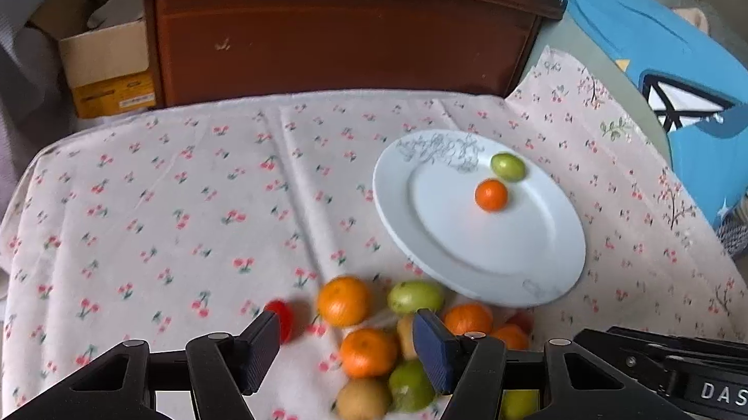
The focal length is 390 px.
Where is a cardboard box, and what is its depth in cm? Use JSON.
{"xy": [105, 65], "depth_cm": 40.0}
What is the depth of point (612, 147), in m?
0.36
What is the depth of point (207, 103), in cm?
36.7
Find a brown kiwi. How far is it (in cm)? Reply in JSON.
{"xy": [363, 399], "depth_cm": 19.5}
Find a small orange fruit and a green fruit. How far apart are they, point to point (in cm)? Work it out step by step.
Small orange fruit: pixel (490, 195), depth ≈ 32.6 cm
Green fruit: pixel (507, 167), depth ≈ 35.2 cm
Difference in the image plane ≈ 4.2 cm
Depth difference = 35.2 - 32.6 = 2.6 cm
Total distance = √(difference in the image plane² + depth difference²) = √(4.2² + 2.6²) = 4.9 cm
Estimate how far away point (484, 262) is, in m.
0.29
